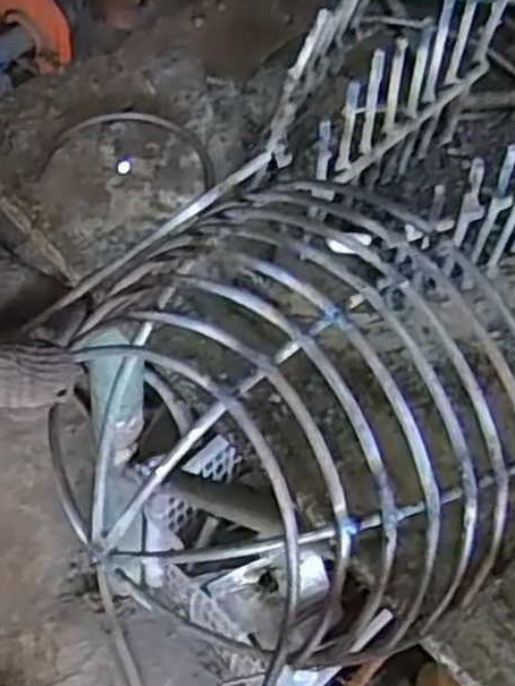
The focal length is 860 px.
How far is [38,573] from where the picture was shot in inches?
50.24

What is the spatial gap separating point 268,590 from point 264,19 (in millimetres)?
771

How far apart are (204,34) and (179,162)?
0.437 ft

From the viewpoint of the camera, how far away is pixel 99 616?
1.239 meters

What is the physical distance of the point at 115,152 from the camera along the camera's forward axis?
20.53 inches

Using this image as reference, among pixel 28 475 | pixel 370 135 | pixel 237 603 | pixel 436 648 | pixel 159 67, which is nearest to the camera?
pixel 436 648

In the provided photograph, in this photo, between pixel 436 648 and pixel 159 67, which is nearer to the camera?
pixel 436 648

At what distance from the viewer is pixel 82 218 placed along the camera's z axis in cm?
49.1

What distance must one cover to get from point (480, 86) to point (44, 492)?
985 mm

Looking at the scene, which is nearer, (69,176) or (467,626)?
(467,626)

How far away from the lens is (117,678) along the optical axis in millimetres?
1185

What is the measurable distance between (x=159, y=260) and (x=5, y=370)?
0.089 m

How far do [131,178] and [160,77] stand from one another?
0.088m

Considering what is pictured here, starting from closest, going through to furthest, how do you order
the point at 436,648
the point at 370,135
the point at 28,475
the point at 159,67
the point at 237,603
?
the point at 436,648
the point at 370,135
the point at 159,67
the point at 237,603
the point at 28,475

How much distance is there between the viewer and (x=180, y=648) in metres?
1.220

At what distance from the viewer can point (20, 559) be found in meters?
1.285

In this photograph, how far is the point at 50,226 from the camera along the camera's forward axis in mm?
485

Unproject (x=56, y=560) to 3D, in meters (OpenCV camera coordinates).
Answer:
(-0.303, 0.327, 1.286)

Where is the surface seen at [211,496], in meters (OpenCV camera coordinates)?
(-0.037, 0.123, 0.690)

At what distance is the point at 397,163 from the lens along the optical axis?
0.540 m

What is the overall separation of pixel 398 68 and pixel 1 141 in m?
0.236

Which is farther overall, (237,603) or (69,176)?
(237,603)

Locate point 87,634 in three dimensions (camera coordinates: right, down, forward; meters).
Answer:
(-0.243, 0.417, 1.226)
